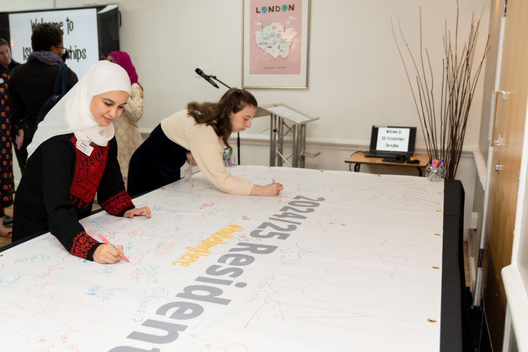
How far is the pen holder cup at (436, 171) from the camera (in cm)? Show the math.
Edges: (435, 159), (435, 181)
Real size ≈ 12.5 cm
Size in pixels = 181 − 159 = 22 px
Focal length ≈ 460 px
Distance from the camera = focal length × real size / size in pixels = 460 × 12.5 / 22 = 261.4 cm
